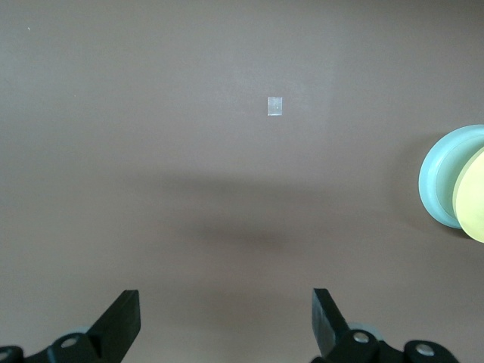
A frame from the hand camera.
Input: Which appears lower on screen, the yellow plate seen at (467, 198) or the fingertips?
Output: In the picture, the fingertips appear lower than the yellow plate seen at (467, 198).
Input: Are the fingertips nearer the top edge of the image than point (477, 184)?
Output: No.
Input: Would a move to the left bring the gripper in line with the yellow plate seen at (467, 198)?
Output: no
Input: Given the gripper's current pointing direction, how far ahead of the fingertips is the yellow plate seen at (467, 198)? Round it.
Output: That'd be 26 cm.
